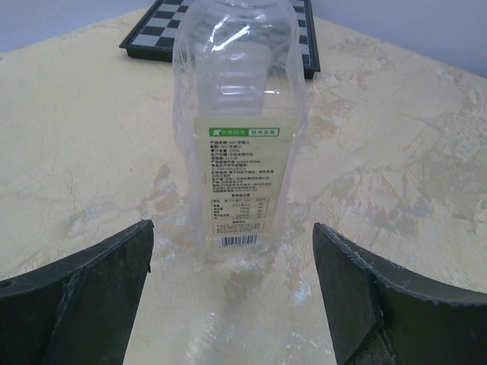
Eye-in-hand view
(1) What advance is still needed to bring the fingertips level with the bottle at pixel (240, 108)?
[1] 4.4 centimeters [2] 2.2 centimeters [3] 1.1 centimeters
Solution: 1
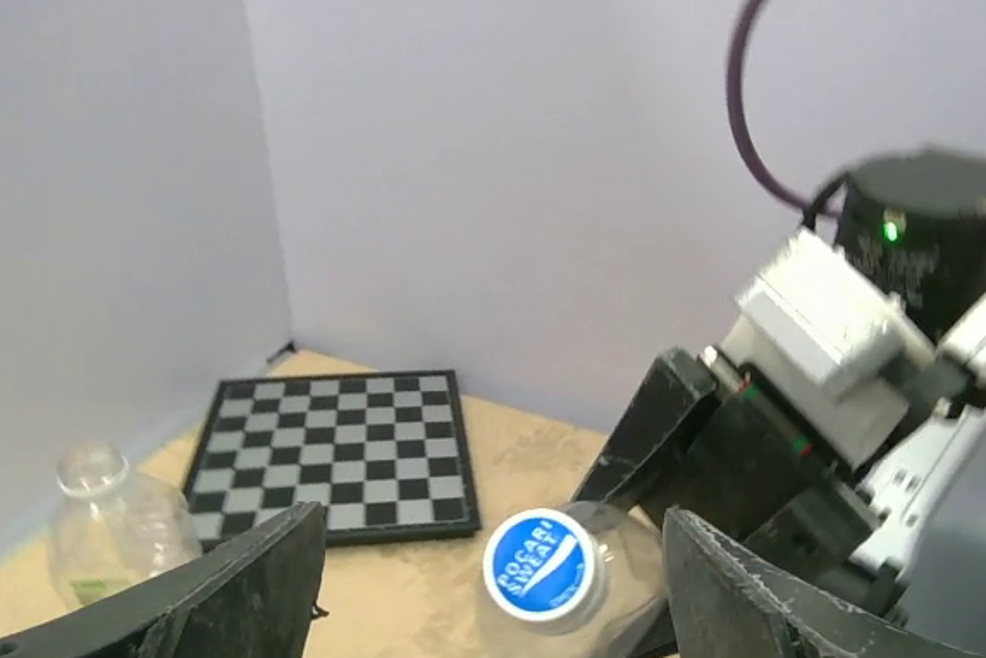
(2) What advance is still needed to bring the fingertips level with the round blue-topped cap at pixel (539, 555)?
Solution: 0.5 centimeters.
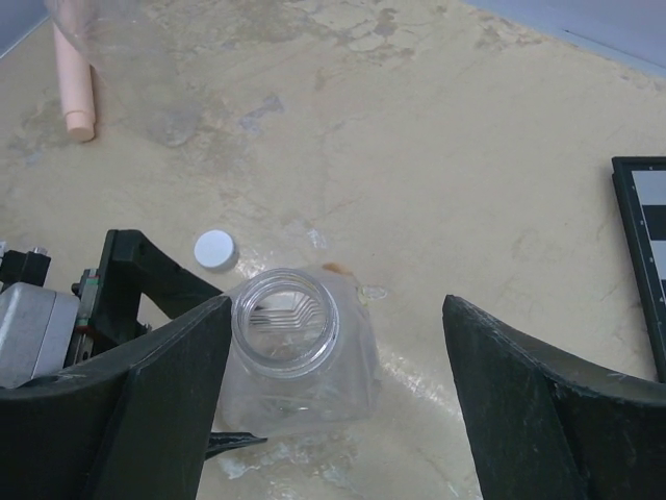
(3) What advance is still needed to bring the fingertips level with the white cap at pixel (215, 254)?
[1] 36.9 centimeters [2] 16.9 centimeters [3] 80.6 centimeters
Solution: 2
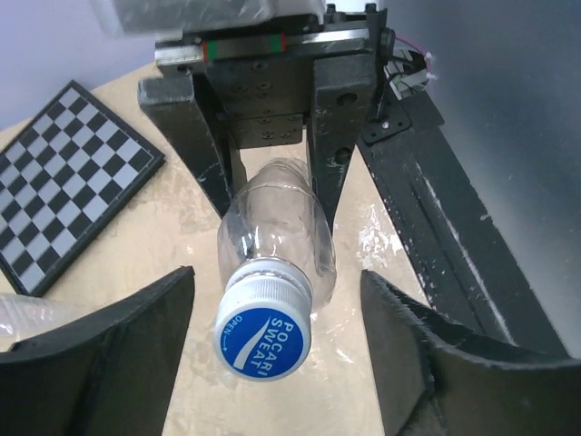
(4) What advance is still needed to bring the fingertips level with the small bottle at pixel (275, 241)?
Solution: 0.7 centimeters.
